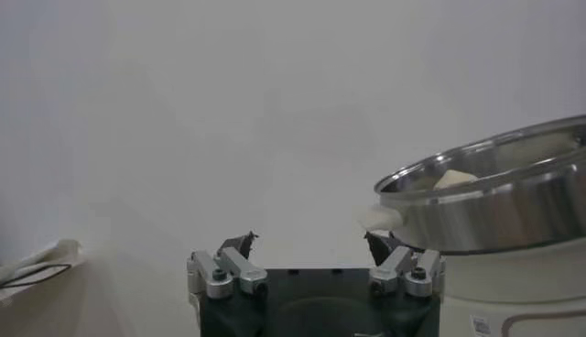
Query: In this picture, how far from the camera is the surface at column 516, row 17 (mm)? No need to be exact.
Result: 684 millimeters.
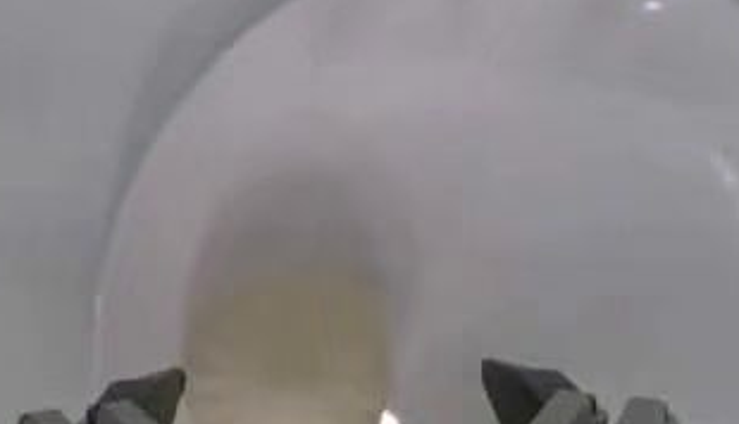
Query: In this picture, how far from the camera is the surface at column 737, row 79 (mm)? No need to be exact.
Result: 313 millimeters.
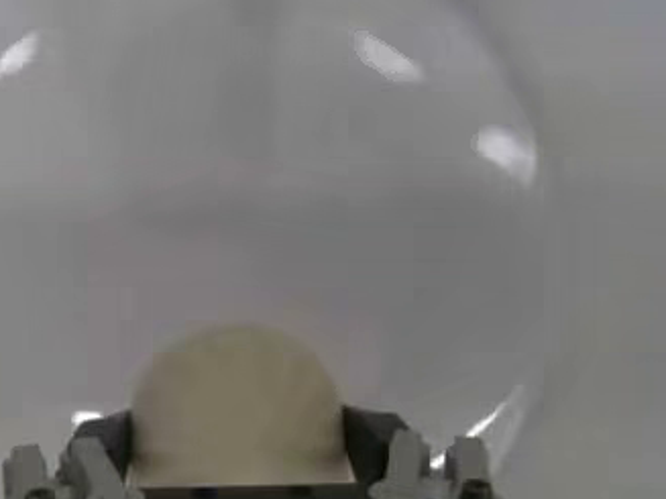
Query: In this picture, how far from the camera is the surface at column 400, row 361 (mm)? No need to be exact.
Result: 323 millimeters.
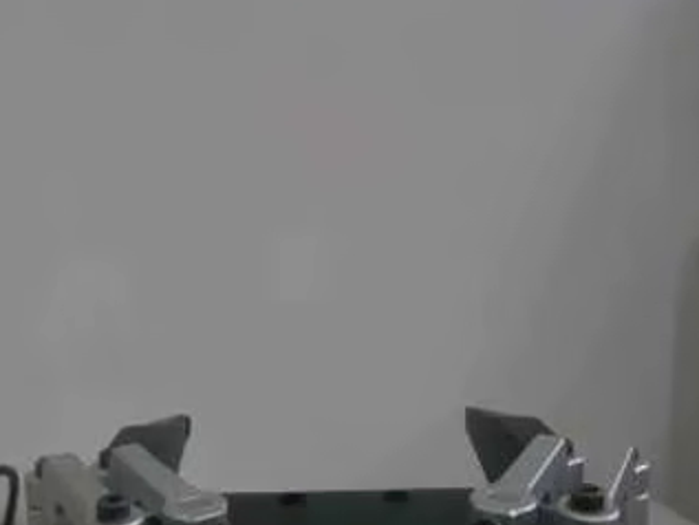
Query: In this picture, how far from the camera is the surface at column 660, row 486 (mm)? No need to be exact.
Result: 614 millimeters.
